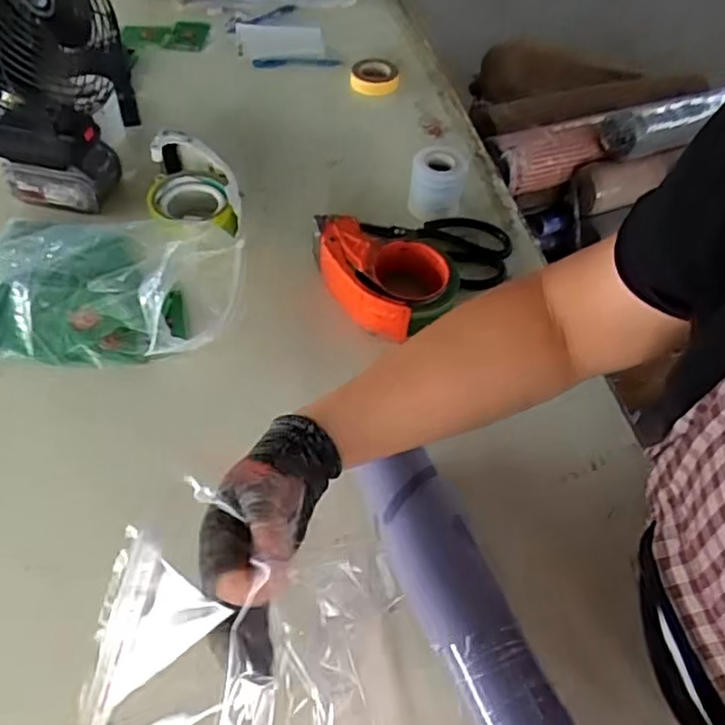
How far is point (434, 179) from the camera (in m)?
0.72
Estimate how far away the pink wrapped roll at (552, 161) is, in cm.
106.3
